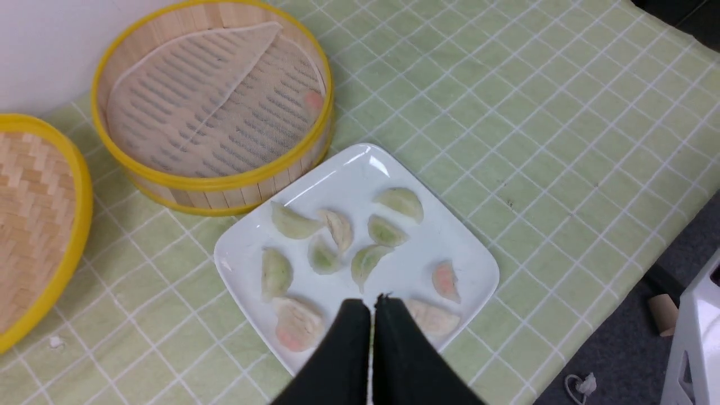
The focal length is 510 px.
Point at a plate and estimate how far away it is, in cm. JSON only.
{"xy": [343, 183], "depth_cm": 57.8}
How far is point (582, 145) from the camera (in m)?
0.631
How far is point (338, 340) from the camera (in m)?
0.093
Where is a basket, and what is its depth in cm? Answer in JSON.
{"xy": [214, 82], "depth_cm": 60.7}
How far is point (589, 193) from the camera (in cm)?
59.9
